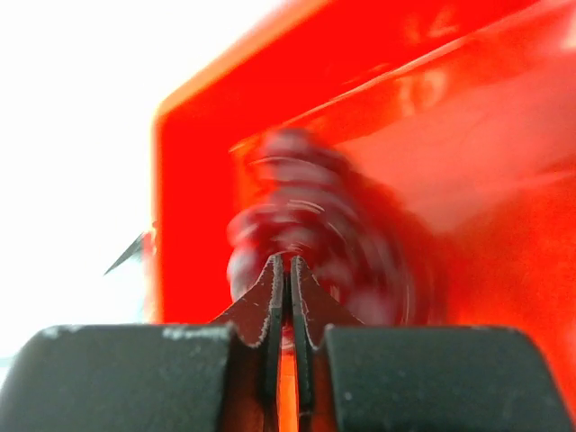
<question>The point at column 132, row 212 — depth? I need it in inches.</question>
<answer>15.9 inches</answer>
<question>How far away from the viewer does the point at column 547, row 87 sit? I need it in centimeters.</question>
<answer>16.9 centimeters</answer>
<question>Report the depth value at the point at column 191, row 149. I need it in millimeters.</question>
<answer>276 millimeters</answer>
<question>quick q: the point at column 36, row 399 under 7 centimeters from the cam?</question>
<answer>yep</answer>
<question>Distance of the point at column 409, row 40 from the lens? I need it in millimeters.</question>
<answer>200 millimeters</answer>
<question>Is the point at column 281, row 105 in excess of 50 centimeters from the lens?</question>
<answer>nope</answer>
